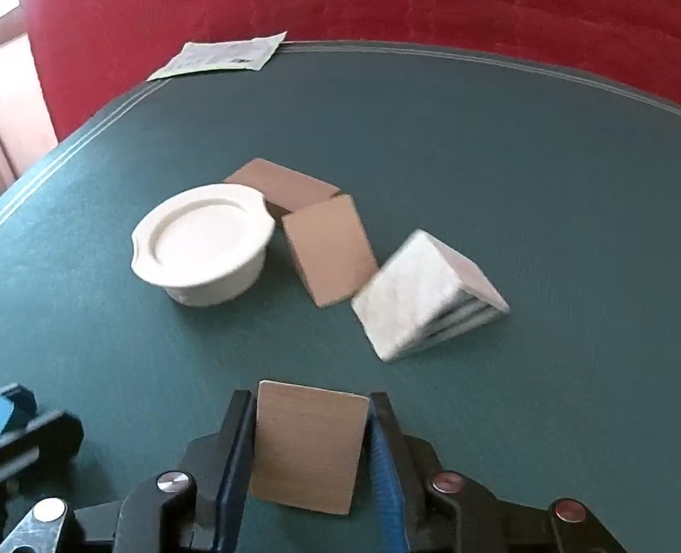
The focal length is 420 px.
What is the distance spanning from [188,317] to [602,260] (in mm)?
194

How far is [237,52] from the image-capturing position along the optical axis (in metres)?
0.41

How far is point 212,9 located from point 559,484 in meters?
0.59

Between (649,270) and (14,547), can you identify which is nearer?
(14,547)

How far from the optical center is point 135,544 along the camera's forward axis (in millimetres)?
53

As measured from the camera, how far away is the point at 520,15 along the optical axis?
36.3 centimetres

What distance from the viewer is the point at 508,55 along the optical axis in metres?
0.40

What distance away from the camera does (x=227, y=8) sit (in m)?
0.45

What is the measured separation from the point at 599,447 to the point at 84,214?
297mm

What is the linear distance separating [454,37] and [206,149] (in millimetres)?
318

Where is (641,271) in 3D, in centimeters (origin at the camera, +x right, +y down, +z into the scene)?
(15.2, -0.5, 17.1)

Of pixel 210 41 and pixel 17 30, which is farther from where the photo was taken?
pixel 17 30

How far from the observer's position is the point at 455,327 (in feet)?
0.50

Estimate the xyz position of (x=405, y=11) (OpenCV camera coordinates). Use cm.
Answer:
(7.8, -30.0, 40.3)

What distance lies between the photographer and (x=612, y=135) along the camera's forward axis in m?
0.27

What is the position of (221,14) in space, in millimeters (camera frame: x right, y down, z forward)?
(-149, -347, 458)

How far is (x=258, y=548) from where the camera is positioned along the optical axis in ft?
0.34

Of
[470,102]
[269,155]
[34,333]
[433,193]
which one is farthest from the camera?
[470,102]

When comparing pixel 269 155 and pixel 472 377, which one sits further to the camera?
pixel 269 155

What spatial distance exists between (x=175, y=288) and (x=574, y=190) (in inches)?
8.61

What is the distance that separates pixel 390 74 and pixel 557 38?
0.21 metres

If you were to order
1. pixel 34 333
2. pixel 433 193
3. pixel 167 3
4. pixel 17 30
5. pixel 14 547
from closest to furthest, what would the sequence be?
pixel 14 547 < pixel 34 333 < pixel 433 193 < pixel 167 3 < pixel 17 30

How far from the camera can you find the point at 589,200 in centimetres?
21.1
